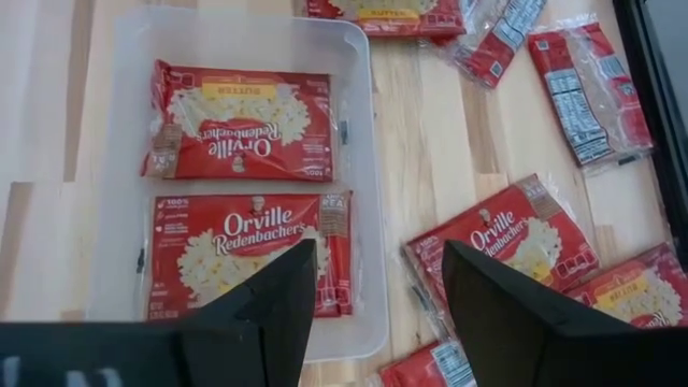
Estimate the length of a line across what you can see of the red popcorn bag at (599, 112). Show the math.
Real size: about 16.3 cm
Edges: (564, 27), (621, 163)
Size in pixels = sqrt((621 - 564)^2 + (163 - 27)^2) = 147 px
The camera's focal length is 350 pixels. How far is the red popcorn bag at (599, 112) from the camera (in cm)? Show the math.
Distance from the camera = focal length * real size / size in pixels = 350 * 16.3 / 147 = 38.8 cm
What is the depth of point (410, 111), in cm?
33.8
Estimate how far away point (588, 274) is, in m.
0.324
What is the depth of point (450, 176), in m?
0.329
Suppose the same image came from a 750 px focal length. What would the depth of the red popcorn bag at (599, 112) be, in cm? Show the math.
Distance from the camera = focal length * real size / size in pixels = 750 * 16.3 / 147 = 83.2 cm
